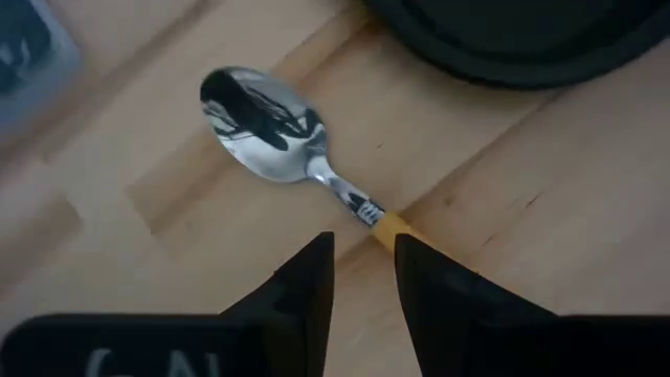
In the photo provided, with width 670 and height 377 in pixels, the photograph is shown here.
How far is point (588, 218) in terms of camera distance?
15.1 centimetres

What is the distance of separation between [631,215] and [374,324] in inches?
4.95

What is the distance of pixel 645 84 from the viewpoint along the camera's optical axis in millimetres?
147

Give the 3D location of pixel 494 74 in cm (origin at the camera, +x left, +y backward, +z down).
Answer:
(-6.6, -14.2, -4.9)

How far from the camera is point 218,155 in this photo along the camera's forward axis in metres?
0.17

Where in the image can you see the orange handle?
(393, 226)

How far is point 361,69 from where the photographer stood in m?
0.16

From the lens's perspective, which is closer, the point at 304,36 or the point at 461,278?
the point at 461,278

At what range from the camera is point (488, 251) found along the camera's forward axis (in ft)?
0.51

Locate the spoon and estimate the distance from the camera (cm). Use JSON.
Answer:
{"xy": [283, 147], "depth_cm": 16.4}

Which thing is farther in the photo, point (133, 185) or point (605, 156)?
point (133, 185)

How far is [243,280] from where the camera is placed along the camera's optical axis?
0.17m

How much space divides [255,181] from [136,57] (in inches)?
3.61

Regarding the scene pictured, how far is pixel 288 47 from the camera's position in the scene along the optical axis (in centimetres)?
16.5

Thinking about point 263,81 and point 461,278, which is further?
point 263,81

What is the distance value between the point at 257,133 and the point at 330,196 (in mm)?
47

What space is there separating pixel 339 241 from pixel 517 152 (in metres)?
0.09

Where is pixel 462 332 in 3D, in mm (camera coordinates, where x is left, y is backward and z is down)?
(-23, -61, 26)

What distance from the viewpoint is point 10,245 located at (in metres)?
0.19
